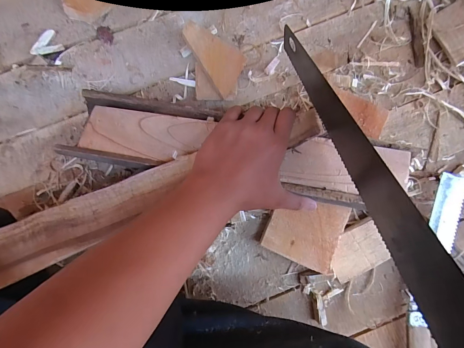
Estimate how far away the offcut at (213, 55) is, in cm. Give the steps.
Opposite edges: (190, 21), (235, 94)
Actual size ≈ 11.7 cm
Apparent size = √((235 − 190)² + (94 − 21)²) = 86 px
Focal length ≈ 290 px
Depth = focal length × actual size / apparent size = 290 × 11.7 / 86 = 39.5 cm
